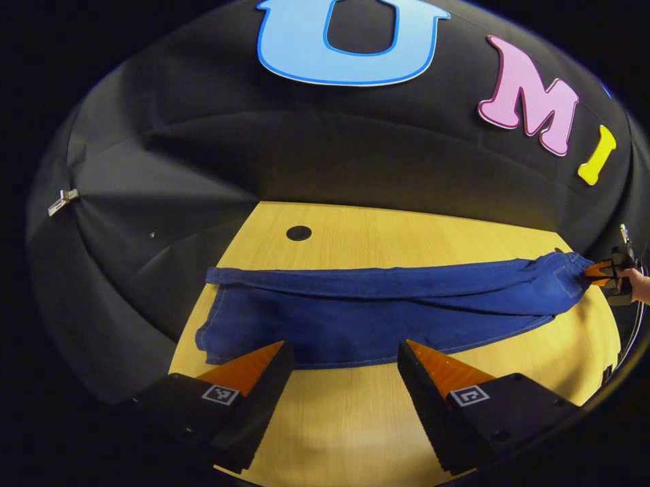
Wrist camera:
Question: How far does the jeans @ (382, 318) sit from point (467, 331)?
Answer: Approx. 14.4 cm.

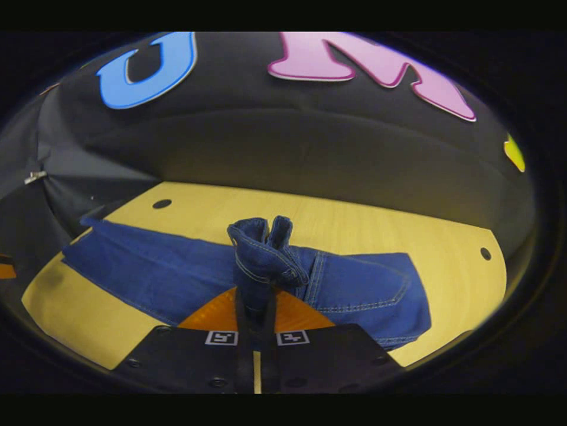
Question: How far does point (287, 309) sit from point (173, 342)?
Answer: Approx. 7.6 cm.

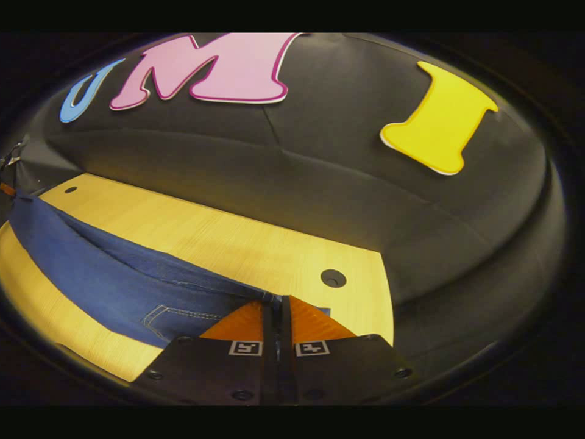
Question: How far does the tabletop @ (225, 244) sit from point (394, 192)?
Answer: Approx. 37.8 cm.

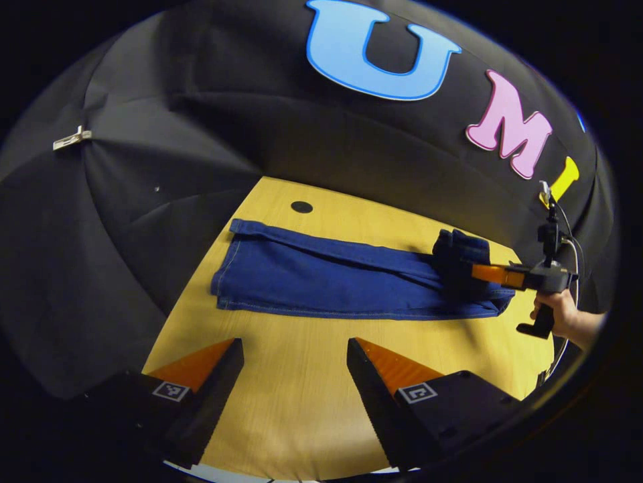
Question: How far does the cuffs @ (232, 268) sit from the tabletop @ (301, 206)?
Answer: Approx. 27.0 cm.

